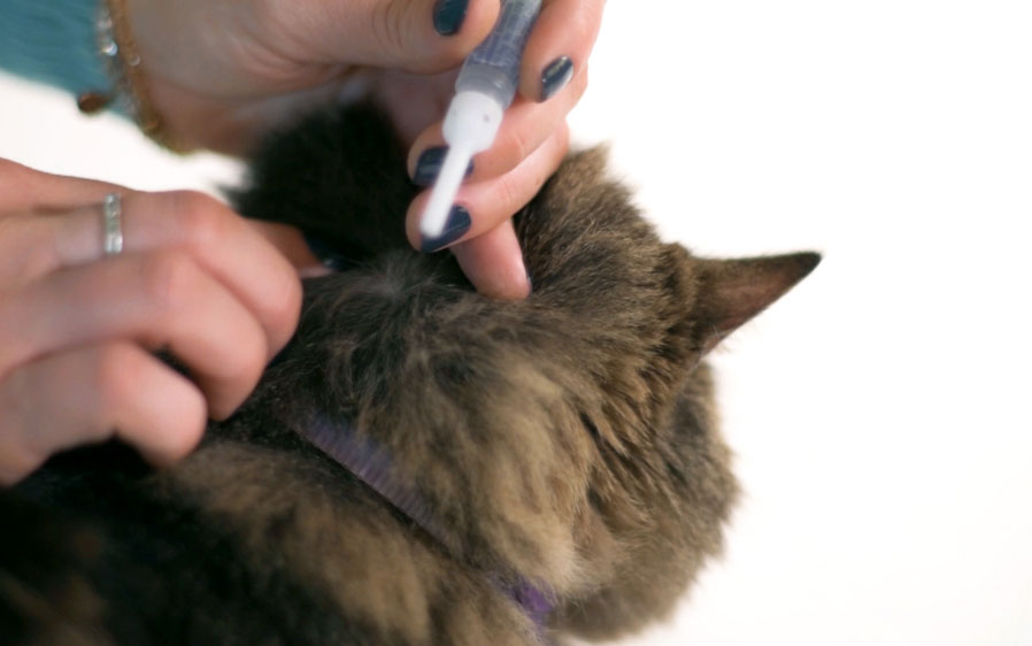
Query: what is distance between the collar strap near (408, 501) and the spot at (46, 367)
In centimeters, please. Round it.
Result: 11 centimeters
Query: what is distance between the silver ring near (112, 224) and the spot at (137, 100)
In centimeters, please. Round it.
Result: 22 centimeters
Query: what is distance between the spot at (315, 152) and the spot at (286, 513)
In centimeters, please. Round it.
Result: 14 centimeters
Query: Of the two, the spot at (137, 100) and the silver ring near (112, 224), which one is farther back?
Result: the spot at (137, 100)
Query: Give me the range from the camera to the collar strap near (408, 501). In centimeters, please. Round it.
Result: 39 centimeters
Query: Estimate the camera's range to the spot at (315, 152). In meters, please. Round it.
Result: 0.47 meters
